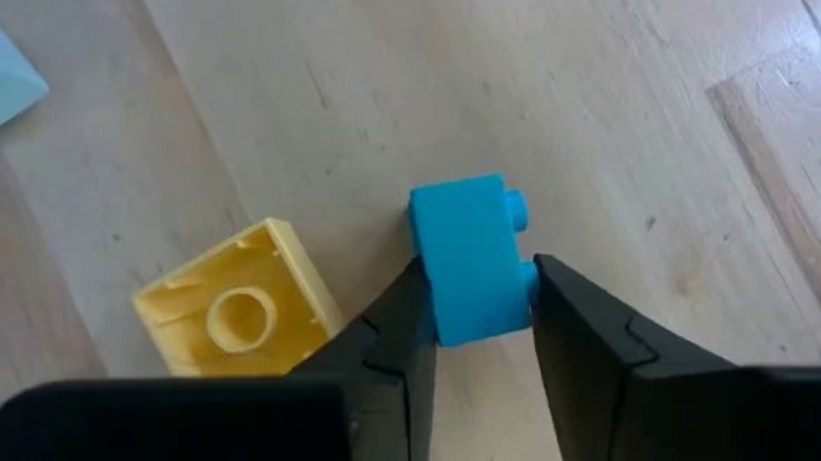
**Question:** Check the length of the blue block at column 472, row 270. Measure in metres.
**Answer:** 0.032 m

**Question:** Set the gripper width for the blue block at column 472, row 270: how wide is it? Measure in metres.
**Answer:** 0.019 m

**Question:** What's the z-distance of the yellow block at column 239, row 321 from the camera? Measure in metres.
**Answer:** 0.098 m

